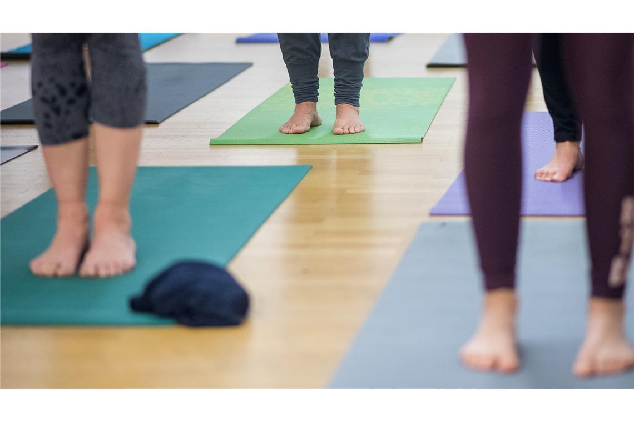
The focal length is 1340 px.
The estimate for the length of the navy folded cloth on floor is 0.7 ft.
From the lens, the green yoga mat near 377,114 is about 12.8 ft away.
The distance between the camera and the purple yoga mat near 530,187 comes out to 9.8 ft.
